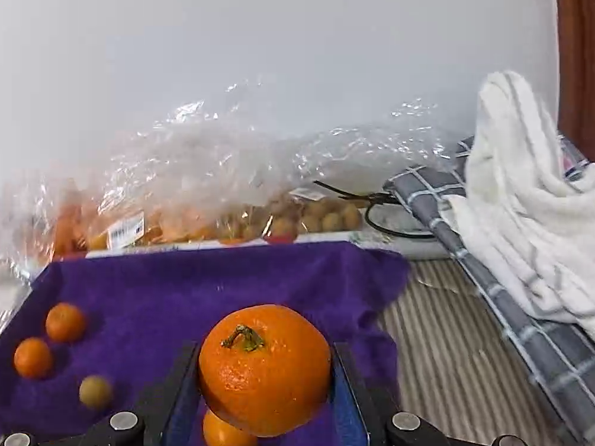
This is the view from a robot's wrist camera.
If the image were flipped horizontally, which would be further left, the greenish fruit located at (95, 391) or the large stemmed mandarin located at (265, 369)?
The large stemmed mandarin
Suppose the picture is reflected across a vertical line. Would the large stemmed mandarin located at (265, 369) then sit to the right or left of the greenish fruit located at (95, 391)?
Left
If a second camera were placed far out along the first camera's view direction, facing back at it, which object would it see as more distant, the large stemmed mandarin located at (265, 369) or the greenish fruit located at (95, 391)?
The large stemmed mandarin
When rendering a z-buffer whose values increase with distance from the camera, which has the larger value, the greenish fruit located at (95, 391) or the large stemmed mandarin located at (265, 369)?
The greenish fruit
